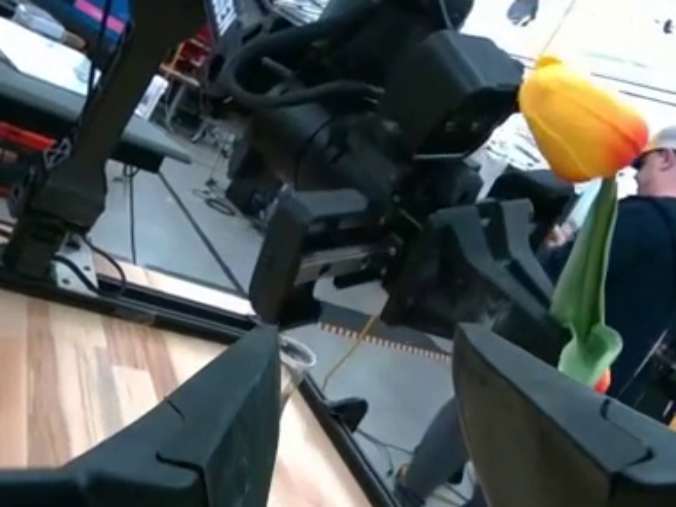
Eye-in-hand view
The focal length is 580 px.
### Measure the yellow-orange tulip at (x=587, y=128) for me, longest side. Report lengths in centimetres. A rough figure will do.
4 cm

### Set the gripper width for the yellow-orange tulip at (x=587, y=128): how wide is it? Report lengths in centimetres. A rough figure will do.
3 cm

